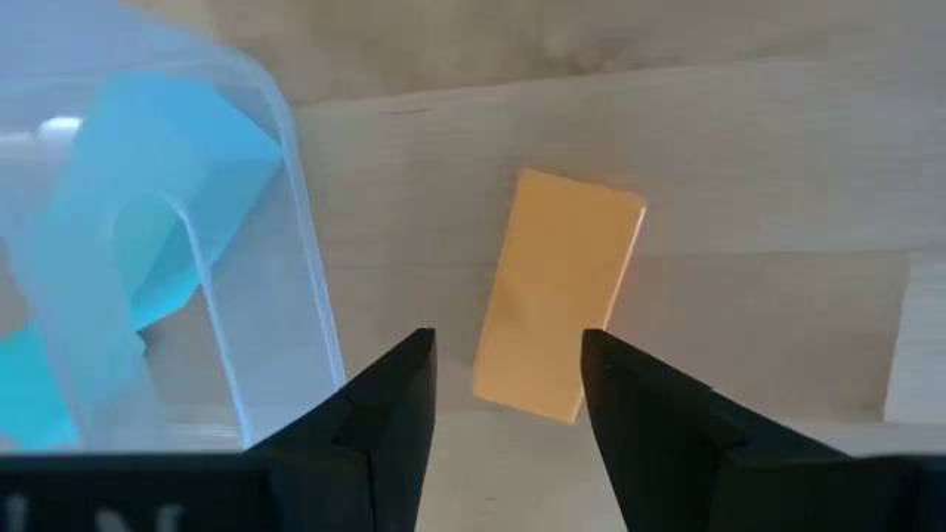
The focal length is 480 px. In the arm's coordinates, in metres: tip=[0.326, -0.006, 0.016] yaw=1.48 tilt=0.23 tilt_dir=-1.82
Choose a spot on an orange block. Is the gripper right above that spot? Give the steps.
Orange block: at (559, 293)
Where the gripper would land: (524, 317)
Gap right in the picture ≈ 0.009 m
Gap up in the picture ≈ 0.006 m
Picture right, in the arm's axes = (cos(yaw), sin(yaw)) = (cos(1.48), sin(1.48)) = (0.091, 0.996)
Picture up, in the arm's axes = (-sin(yaw), cos(yaw)) = (-0.996, 0.091)
Move = gap right × picture right + gap up × picture up = 0.009 × (0.091, 0.996) + 0.006 × (-0.996, 0.091) = (-0.005, 0.010) m
Goal = tip + move = (0.326, -0.006) + (-0.005, 0.010) = (0.321, 0.004) m
Length of the move = √((-0.005)² + 0.010²) = 0.011 m
Lined up (within 0.02 m)? 0.011 < 0.02, so yes
